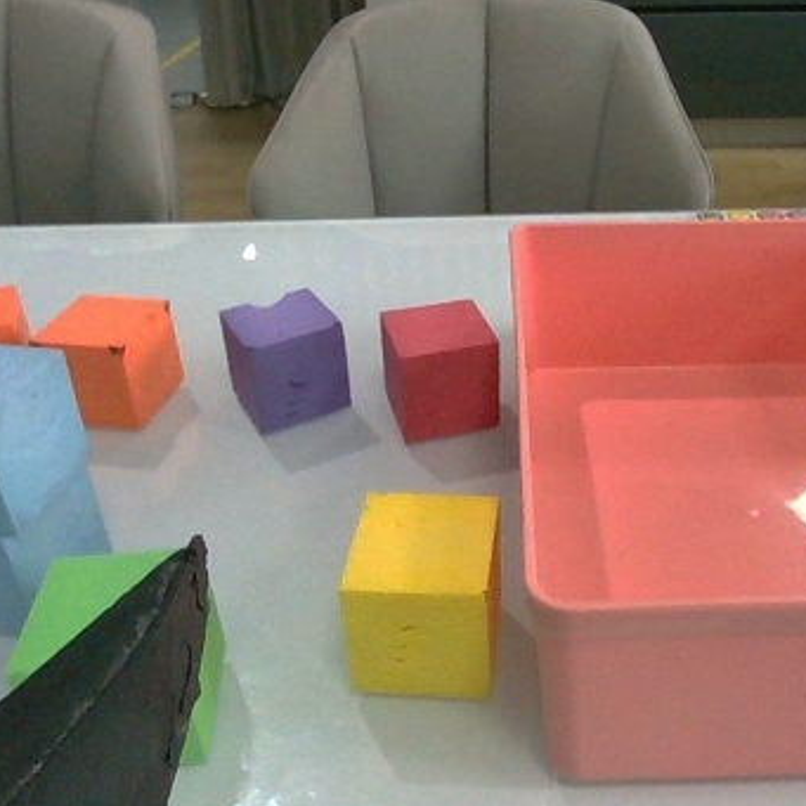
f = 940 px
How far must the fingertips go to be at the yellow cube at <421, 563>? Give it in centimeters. 29.5 cm
